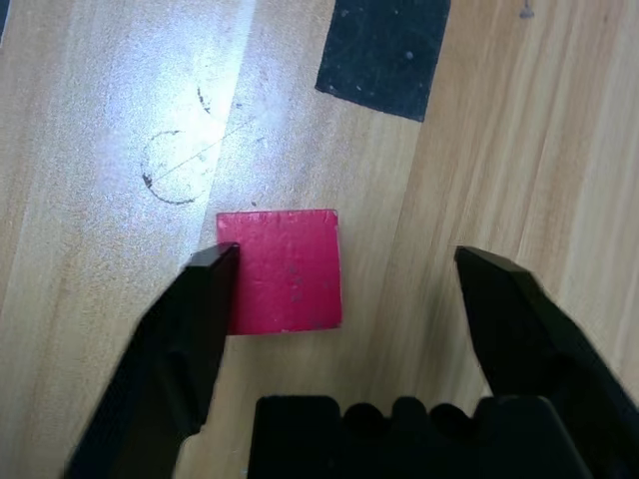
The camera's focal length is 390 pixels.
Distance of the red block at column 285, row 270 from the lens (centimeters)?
Approximately 13.7 cm.
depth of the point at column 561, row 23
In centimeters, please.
It's roughly 16.5 cm from the lens.
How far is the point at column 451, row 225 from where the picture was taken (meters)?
It's roughly 0.164 m from the lens.
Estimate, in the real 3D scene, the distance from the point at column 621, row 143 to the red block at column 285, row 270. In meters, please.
It's about 0.154 m.
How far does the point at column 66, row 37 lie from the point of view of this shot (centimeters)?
Roughly 15.2 cm.
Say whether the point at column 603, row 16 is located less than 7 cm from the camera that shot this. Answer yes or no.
no
